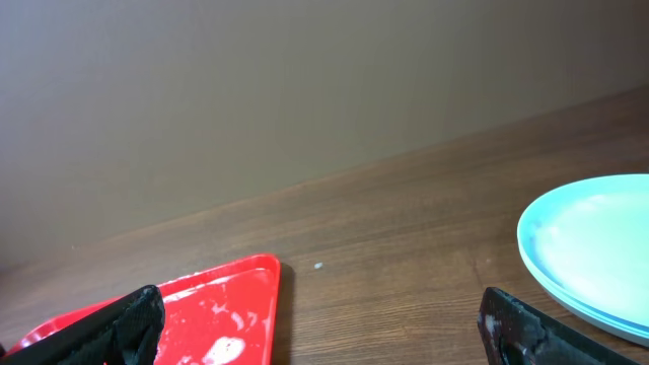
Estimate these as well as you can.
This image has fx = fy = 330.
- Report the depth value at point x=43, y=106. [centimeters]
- approximately 62 centimeters
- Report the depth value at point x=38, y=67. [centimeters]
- approximately 59 centimeters
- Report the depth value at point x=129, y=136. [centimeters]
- approximately 64 centimeters
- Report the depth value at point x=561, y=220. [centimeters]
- approximately 33 centimeters
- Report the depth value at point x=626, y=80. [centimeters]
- approximately 54 centimeters
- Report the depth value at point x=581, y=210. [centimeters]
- approximately 34 centimeters
